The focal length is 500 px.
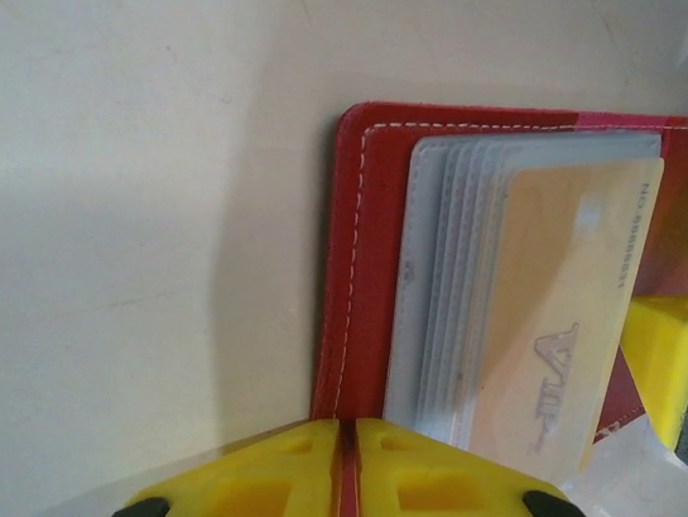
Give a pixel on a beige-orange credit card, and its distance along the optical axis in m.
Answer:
(556, 321), 0.105 m

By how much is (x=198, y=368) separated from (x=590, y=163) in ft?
0.260

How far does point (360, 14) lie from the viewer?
0.071m

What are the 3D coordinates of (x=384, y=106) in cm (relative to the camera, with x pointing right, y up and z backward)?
(0.6, 2.3, -7.5)

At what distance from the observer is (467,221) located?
82 mm

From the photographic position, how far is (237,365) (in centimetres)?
7.8

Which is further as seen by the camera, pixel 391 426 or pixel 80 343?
pixel 391 426

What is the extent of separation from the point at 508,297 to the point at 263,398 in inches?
1.88

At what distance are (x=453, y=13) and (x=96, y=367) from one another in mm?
76

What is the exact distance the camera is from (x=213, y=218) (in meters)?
0.068

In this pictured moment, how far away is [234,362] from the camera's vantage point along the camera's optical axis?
0.077m

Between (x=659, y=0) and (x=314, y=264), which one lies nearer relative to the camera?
(x=314, y=264)

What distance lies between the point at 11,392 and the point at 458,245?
0.220 feet

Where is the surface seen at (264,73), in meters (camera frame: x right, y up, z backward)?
(-0.011, 0.025, -0.066)

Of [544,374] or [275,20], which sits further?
[544,374]

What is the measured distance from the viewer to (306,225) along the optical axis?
77 mm

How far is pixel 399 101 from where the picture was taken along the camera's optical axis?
0.080 meters

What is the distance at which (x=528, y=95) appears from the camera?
9.8 centimetres
